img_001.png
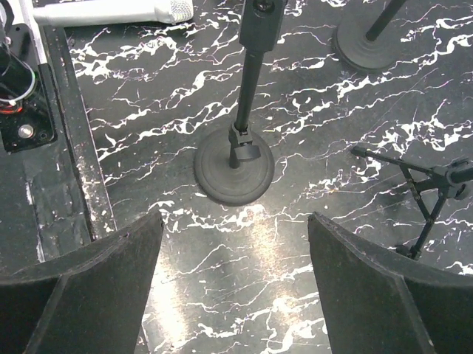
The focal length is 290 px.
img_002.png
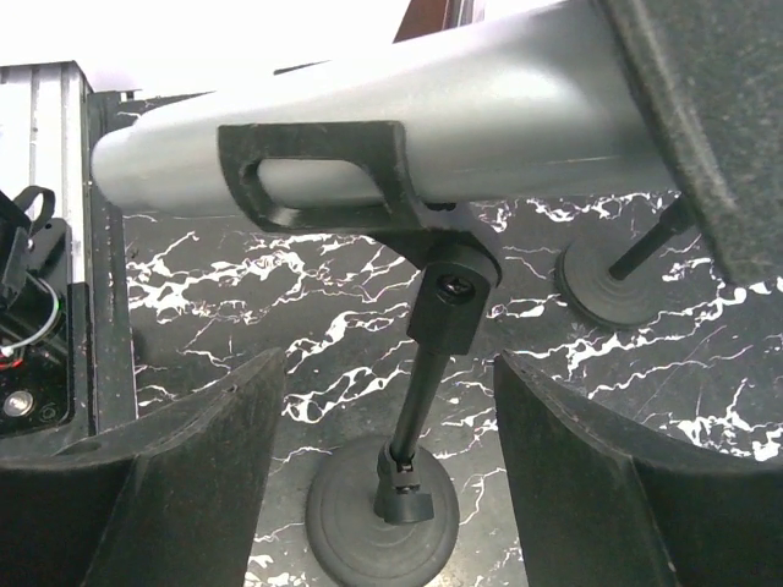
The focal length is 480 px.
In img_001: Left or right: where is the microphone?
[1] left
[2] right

1

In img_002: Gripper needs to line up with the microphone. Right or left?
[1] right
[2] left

1

